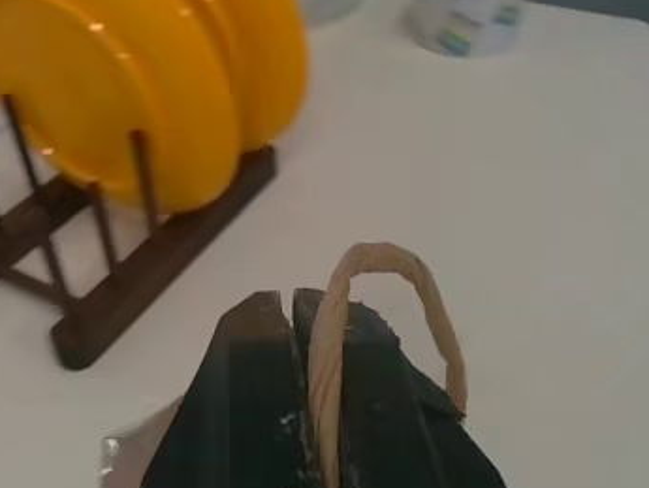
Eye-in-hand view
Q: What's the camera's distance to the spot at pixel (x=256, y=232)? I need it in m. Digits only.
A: 0.452
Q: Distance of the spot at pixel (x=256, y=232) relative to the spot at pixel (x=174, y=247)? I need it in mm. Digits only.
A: 56
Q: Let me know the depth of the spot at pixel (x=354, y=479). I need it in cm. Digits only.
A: 6.3
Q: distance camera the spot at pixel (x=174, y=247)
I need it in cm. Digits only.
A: 42.0
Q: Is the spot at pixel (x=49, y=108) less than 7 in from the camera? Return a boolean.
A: false
